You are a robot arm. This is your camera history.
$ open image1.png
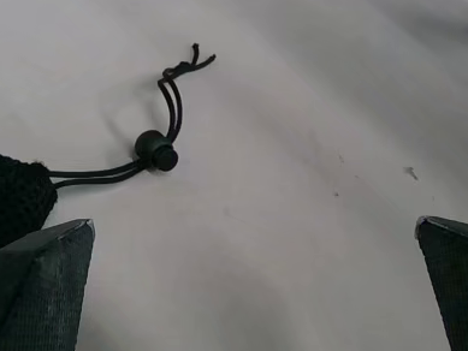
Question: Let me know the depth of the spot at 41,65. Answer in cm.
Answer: 20.7

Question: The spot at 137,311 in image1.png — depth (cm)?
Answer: 14.4

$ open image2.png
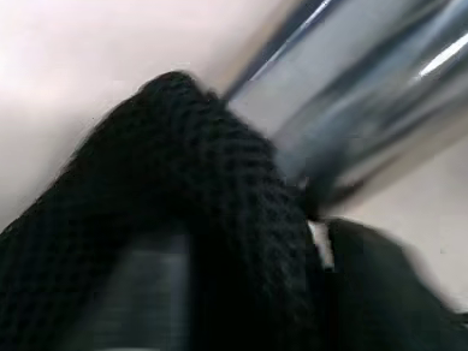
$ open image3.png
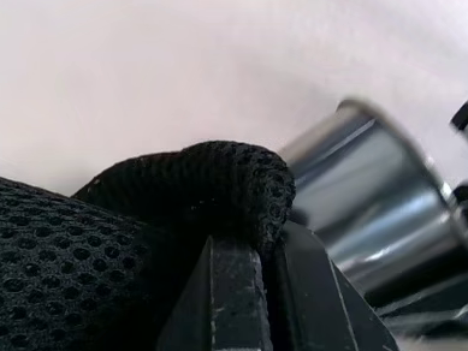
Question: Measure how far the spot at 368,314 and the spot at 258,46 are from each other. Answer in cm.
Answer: 17.9

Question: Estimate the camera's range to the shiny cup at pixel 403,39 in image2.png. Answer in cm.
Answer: 7.8

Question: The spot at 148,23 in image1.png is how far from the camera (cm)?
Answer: 25.7

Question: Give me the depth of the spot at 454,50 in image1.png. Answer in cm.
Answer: 35.3

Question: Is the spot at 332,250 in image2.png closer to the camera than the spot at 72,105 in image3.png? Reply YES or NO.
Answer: YES

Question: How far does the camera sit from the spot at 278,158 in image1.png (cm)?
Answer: 21.3

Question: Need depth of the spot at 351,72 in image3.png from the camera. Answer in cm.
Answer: 23.9

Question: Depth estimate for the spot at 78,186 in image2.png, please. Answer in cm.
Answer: 9.0

